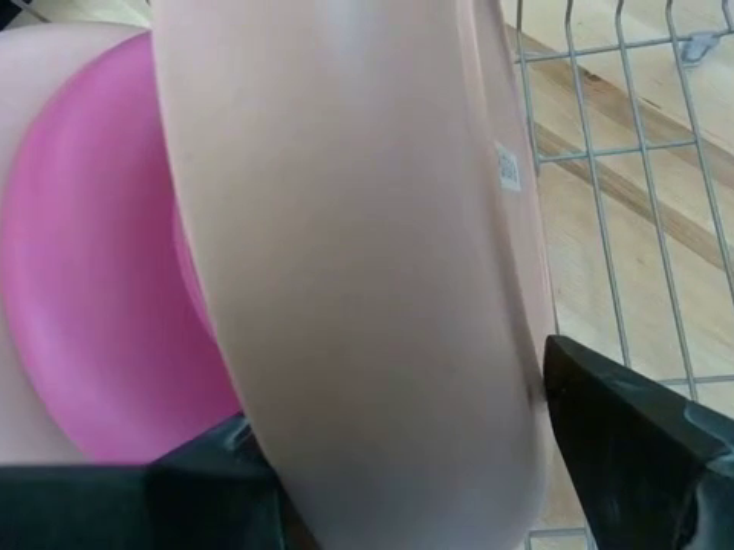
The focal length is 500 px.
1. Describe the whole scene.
A close-up view shows a pale pink, curved piece of dishware between the dark jaws of a gripper. Bright pink and pale pink rounded items are on the left, and a metal wire rack is on the right. A light wooden surface with darker brown streaks shows through the wires.
2. Compute the depth of the pale peach plate near (367, 229) in camera coordinates.
2.5 in
3. Point (627, 373) — depth?
3.1 in
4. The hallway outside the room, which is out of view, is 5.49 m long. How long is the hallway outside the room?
The hallway outside the room is 5.49 m long.
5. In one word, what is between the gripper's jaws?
Dishware
6. Is the distance from the camera to point (497, 283) greater than the distance to point (563, 257)?
No
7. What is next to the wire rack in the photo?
A pale pink, smooth, curved piece of dishware is next to the wire rack.
8. I want to know how far point (285, 378) is from the camera.
2.6 in
